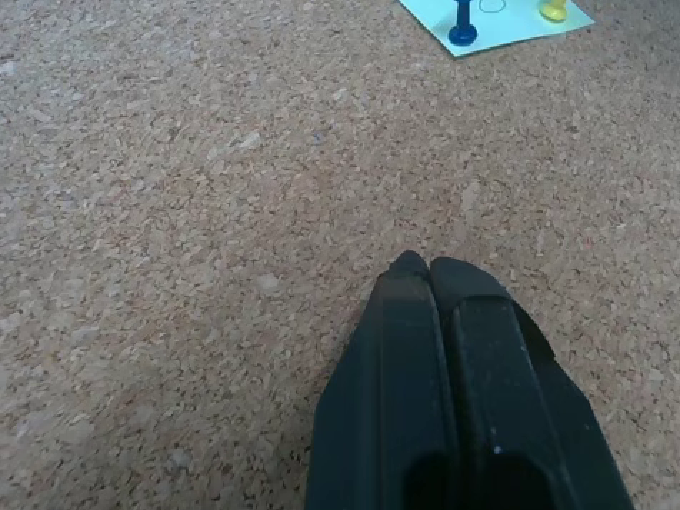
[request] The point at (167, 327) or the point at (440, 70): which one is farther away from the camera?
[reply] the point at (440, 70)
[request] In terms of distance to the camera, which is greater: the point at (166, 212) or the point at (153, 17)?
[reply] the point at (153, 17)
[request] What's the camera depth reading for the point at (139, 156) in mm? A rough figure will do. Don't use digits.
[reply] one hundred twenty millimetres
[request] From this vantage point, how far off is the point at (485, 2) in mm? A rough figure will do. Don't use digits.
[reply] one hundred fifty-six millimetres
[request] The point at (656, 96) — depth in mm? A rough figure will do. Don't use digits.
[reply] one hundred thirty-eight millimetres
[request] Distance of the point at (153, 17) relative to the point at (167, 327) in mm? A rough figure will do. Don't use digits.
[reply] eighty-nine millimetres
